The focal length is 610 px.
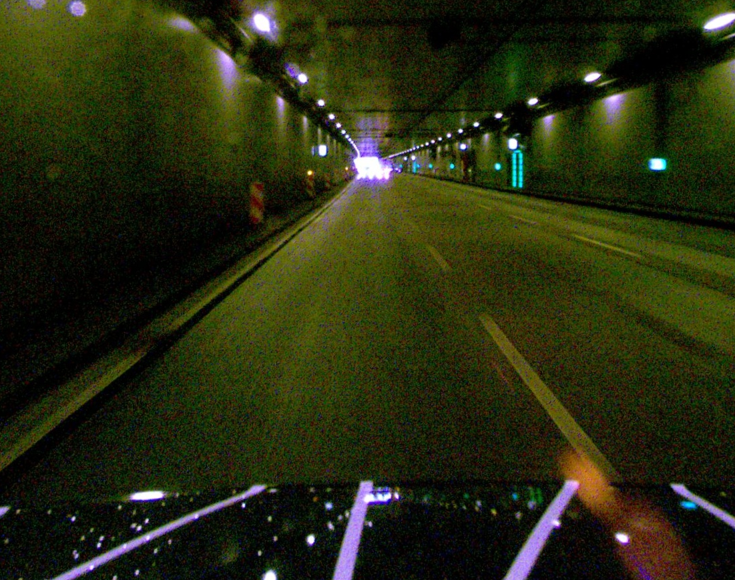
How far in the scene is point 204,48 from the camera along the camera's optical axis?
11429 millimetres

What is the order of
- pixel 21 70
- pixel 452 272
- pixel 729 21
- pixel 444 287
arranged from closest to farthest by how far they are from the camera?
pixel 21 70 < pixel 444 287 < pixel 452 272 < pixel 729 21

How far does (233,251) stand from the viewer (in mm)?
11916

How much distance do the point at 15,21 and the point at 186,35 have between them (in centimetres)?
536

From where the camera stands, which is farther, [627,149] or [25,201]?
[627,149]

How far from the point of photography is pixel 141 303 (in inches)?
296

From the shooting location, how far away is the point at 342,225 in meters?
18.4

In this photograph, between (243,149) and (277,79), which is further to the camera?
(277,79)

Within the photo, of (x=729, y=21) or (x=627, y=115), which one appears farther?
(x=627, y=115)

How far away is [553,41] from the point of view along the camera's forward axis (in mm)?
15261

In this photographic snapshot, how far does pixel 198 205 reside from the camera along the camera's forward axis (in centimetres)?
1160

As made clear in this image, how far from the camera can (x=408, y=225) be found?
1890 cm

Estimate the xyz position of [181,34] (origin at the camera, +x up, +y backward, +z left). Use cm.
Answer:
(448, -1011, 328)

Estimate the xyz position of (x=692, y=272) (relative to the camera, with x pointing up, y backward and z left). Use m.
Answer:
(0.31, -9.78, -5.18)

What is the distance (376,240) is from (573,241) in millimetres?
4490

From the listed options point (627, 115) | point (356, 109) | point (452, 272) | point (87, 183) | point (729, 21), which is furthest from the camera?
point (356, 109)

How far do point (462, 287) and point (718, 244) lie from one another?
24.2 feet

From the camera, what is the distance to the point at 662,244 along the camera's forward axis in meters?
13.3

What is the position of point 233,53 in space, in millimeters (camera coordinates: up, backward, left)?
(5643, -13854, 3215)

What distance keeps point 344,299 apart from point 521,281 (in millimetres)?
2925

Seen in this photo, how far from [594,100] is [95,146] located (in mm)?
21909

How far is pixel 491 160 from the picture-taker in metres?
46.2

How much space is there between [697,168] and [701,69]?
2771 millimetres
